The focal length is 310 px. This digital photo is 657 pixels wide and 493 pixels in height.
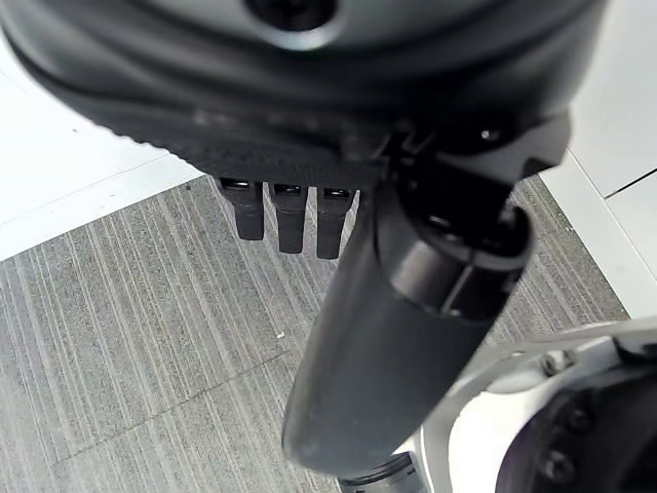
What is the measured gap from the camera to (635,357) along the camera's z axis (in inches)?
3.29

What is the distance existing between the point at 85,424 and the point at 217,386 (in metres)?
0.248

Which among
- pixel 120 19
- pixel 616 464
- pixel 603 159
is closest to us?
pixel 120 19

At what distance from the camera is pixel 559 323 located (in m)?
0.582

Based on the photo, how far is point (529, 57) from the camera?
0.043 meters

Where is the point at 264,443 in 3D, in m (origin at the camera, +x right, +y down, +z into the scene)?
(-0.138, 0.330, 0.557)

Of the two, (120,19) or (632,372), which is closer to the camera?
(120,19)

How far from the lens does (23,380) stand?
0.582 m

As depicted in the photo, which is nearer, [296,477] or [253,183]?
[253,183]

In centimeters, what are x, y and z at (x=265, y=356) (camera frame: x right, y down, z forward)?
(-14.5, 18.8, 59.2)

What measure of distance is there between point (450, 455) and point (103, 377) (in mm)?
691

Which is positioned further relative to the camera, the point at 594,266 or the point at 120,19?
the point at 594,266

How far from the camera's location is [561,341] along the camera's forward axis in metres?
0.097

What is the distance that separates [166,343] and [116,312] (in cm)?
11.9

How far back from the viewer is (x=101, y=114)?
49 mm

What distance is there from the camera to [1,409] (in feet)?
1.881

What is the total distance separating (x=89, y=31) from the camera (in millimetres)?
37

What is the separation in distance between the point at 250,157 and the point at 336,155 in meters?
0.017

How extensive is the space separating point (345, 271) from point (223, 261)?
0.619 meters

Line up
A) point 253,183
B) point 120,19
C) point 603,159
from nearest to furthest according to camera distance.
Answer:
point 120,19 → point 253,183 → point 603,159

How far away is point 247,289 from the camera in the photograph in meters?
0.622

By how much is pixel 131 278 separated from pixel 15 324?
9.30 inches

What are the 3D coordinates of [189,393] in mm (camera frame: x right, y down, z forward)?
(-281, 251, 577)
